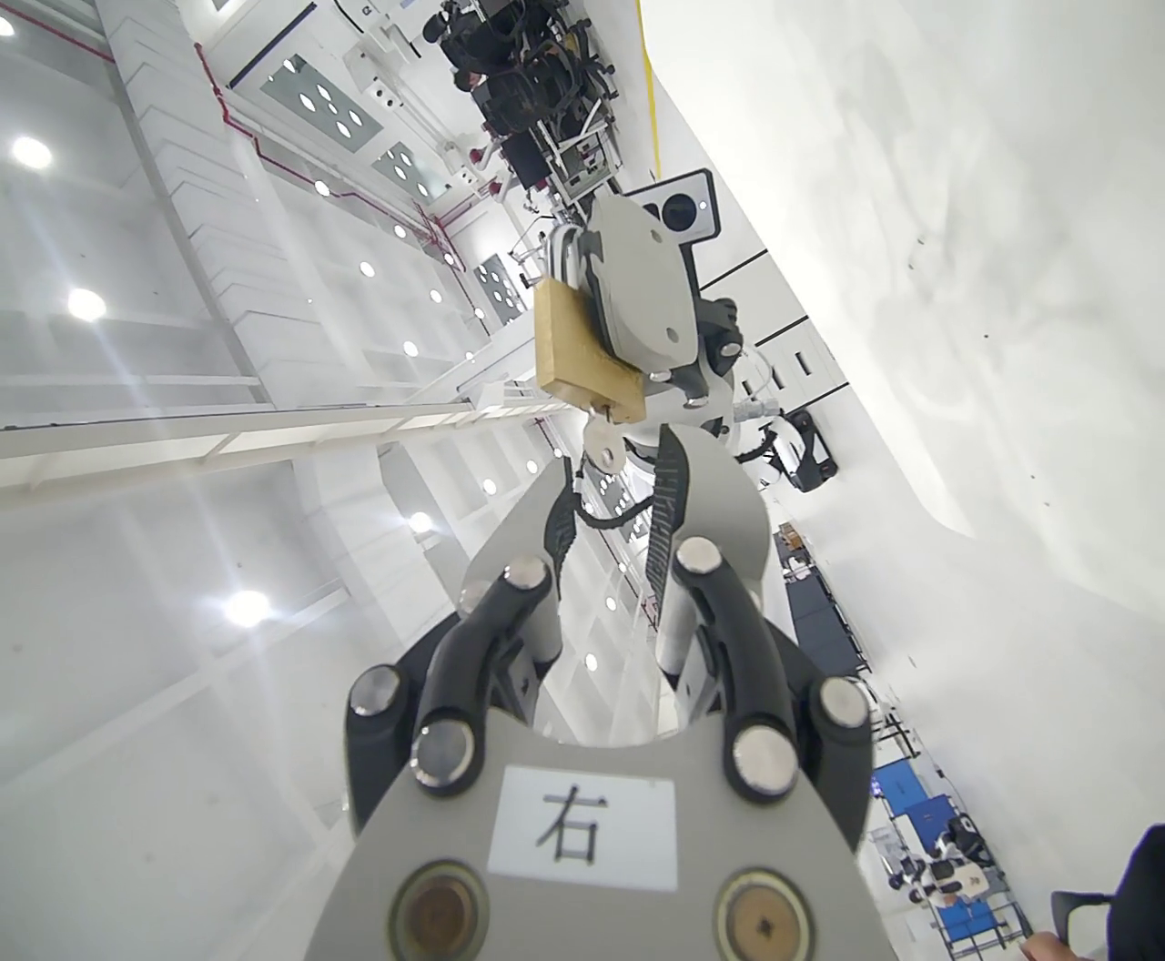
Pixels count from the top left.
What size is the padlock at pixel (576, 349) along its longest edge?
Around 1.7 in long.
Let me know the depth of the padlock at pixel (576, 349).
Roughly 4.7 in.
